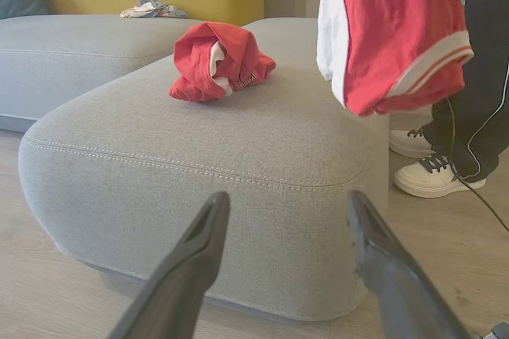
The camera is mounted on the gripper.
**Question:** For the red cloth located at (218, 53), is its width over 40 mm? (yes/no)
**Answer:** yes

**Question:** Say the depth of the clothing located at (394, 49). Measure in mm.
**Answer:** roughly 284 mm

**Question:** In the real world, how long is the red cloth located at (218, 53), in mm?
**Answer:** roughly 154 mm

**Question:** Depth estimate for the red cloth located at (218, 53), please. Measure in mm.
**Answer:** roughly 399 mm

